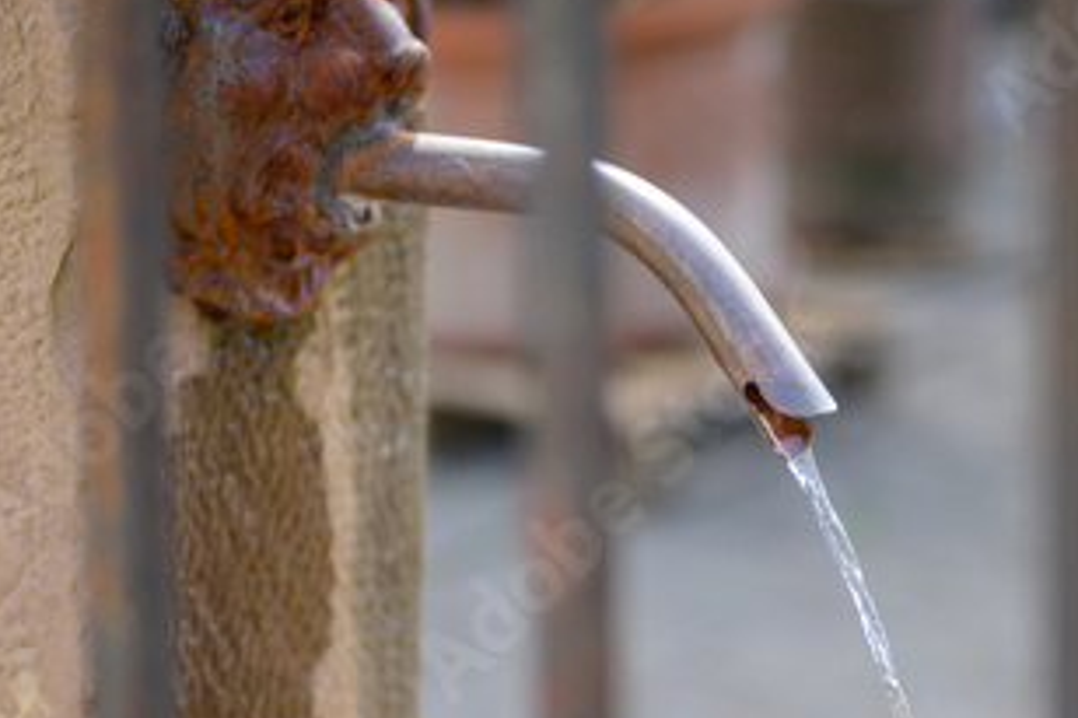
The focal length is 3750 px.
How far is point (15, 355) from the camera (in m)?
1.566
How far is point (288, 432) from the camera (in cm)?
164.5
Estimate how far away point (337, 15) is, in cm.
153.5
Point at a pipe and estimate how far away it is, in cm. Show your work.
Location: (621, 222)
Edges: (344, 141), (834, 401)
Size in the image = √((834 − 344)² + (401 − 141)²) = 555 px
True size ≈ 20.7 cm
Distance = focal length × true size ÷ size in the image = 3750 × 20.7 ÷ 555 = 139.9 cm
